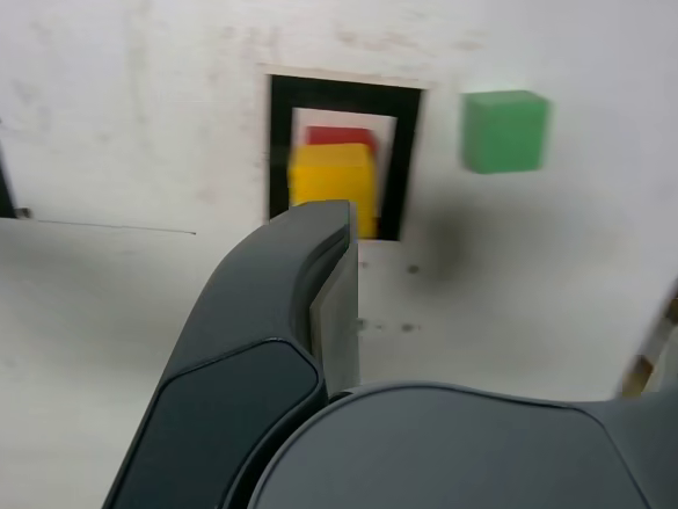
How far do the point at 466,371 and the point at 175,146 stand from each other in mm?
291

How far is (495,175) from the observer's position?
1.002 feet

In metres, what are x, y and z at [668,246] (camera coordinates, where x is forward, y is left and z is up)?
(0.329, -0.243, 0.006)

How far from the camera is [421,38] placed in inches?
10.45

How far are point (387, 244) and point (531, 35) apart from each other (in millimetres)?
157

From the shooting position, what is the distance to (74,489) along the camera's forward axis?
0.456 metres

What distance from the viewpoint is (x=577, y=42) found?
26.6 centimetres

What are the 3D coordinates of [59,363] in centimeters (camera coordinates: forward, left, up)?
(37.8, 23.5, -9.2)

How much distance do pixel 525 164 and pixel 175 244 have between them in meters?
0.240

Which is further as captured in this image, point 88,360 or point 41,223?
point 88,360

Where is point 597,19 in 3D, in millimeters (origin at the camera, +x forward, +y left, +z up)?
(260, -149, 135)

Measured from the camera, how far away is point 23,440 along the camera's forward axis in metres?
0.419

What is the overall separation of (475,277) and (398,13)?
0.190 m

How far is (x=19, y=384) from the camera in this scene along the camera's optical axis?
388 millimetres

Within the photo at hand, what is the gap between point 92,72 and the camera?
0.271m

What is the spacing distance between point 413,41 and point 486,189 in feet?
0.355

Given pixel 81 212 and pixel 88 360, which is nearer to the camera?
pixel 81 212

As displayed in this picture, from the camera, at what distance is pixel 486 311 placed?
35.8 centimetres

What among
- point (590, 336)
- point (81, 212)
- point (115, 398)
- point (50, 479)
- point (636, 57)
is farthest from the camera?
point (50, 479)

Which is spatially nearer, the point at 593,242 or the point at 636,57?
the point at 636,57

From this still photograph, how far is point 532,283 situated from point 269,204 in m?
0.207

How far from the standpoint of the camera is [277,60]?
0.270 meters

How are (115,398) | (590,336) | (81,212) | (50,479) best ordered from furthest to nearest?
(50,479), (115,398), (590,336), (81,212)
